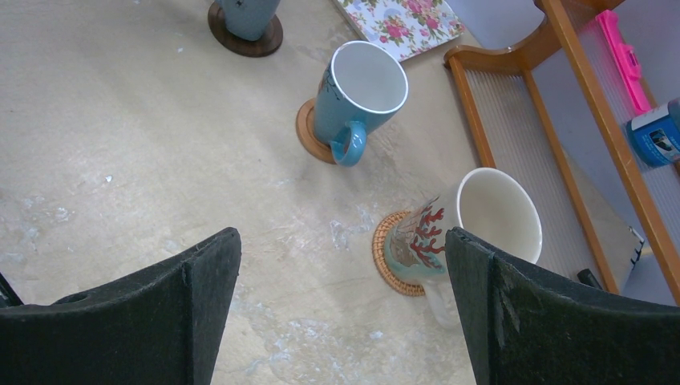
> The light blue cup located at (369, 80) right of the gripper? Yes or no?
yes
> How far in the gripper's pointing direction does the light blue cup located at (369, 80) lie beyond the fingertips? In cm, please.
24.4 cm
> I need to know whether the dark brown coaster located at (258, 48) is less than 10 cm from the hand's fingertips. Yes or no?
no
> Figure out the distance from the fingertips to the tan coaster located at (317, 148). In cm, please.
26.5 cm
